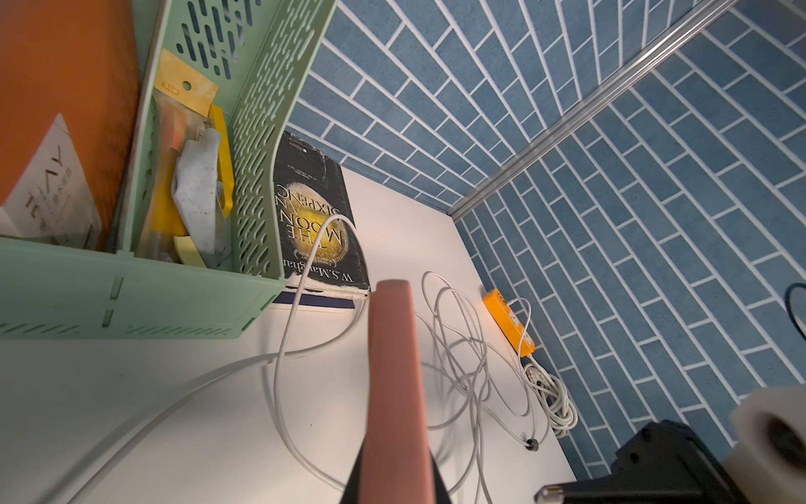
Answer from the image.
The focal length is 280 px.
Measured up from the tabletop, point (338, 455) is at 0.000 meters.
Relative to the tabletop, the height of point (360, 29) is 0.167 meters.
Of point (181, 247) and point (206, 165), point (206, 165) is higher.
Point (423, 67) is 0.190 meters above the tabletop.
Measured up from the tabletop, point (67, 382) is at 0.000 meters.
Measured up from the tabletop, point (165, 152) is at 0.028 meters.
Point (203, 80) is 0.046 meters above the tabletop.
